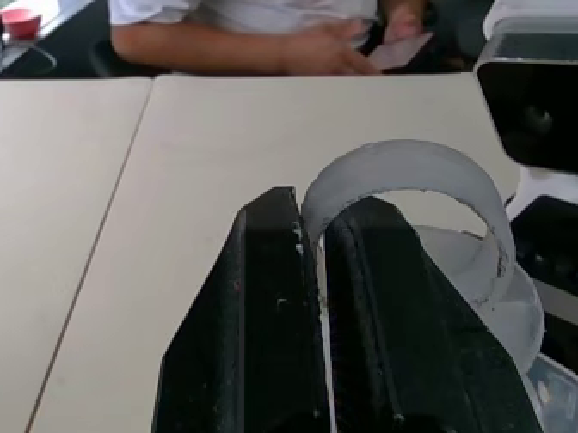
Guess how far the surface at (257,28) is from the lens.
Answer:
Close to 98 centimetres.
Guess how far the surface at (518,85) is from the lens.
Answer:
Close to 15 centimetres.
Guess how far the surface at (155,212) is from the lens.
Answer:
Close to 49 centimetres.
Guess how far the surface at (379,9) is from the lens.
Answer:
Close to 108 centimetres.
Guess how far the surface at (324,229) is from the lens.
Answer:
Close to 9 centimetres.
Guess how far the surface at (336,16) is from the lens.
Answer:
Close to 100 centimetres.
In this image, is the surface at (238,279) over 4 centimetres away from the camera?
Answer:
yes
